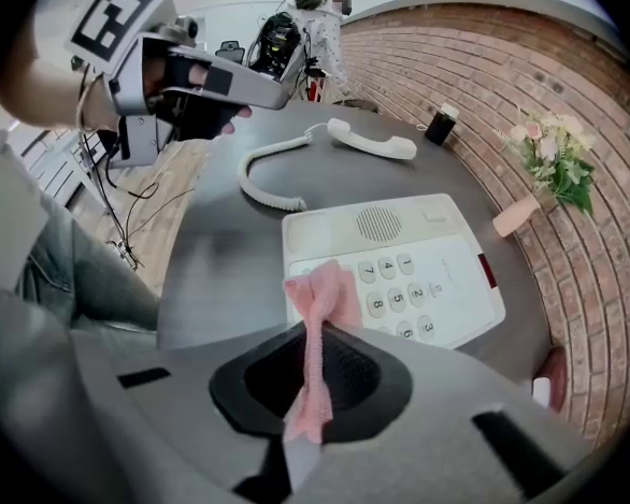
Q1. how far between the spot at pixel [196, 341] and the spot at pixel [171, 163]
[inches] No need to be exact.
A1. Best guess: 80 inches.

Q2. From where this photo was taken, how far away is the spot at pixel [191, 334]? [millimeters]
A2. Roughly 122 millimeters.

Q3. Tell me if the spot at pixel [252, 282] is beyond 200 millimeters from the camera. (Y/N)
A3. N.

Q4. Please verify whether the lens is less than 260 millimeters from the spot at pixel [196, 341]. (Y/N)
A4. Y.

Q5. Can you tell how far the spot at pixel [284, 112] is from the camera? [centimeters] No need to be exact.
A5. About 36 centimeters.

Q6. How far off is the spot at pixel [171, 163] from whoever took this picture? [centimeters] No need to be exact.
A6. The spot at pixel [171, 163] sits about 122 centimeters away.

